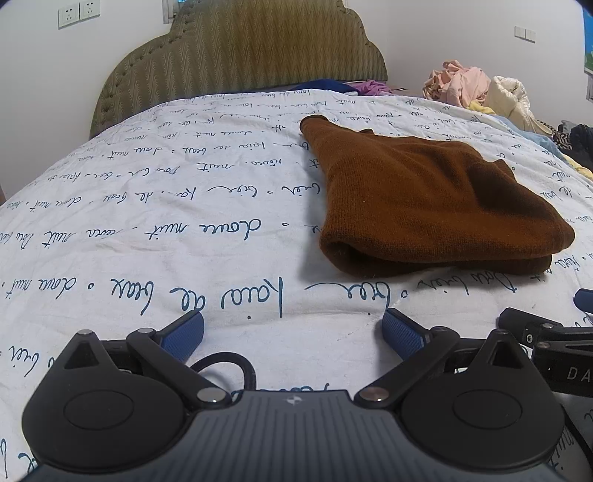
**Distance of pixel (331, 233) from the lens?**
Close to 14.3 cm.

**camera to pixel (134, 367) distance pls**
7.8 cm or so.

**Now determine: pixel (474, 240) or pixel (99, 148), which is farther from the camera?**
Pixel (99, 148), it's more distant.

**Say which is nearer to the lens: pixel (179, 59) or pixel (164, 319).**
I'd say pixel (164, 319).

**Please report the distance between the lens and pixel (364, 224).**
It's 14.6 cm away.

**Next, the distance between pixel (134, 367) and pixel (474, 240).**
Approximately 18.3 cm.

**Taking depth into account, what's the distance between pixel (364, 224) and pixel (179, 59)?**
122.8 cm

